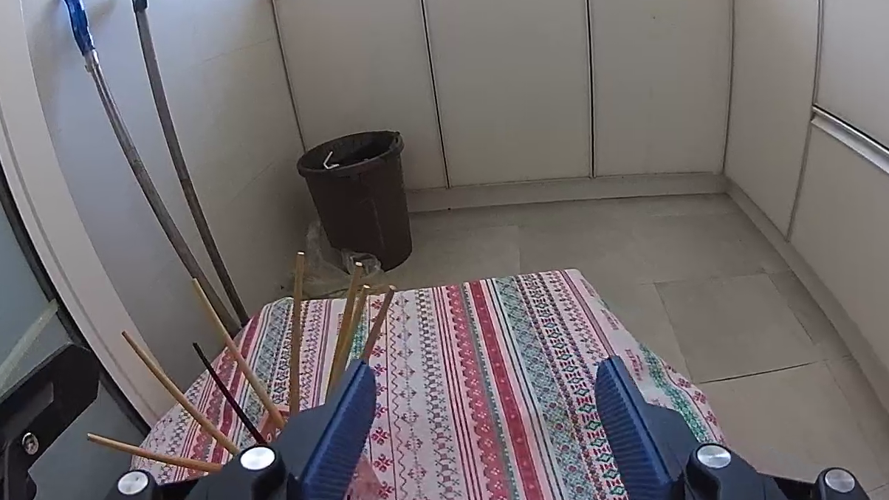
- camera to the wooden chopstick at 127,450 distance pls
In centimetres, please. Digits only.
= 18.9
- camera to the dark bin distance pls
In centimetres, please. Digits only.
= 94.1
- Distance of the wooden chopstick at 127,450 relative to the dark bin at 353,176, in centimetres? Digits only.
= 80.9
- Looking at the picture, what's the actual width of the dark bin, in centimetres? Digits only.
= 21.4
